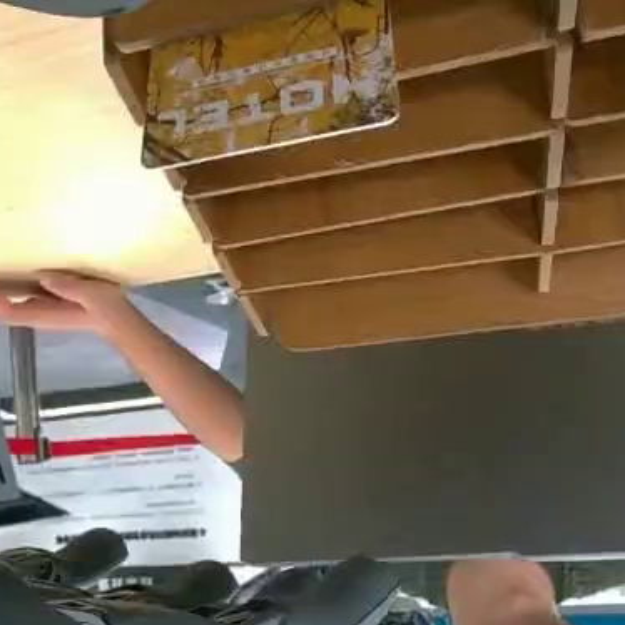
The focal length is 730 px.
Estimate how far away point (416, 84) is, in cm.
19.6
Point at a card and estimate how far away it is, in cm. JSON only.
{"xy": [271, 76], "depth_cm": 15.3}
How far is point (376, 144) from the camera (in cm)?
19.8
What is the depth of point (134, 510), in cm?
553.7
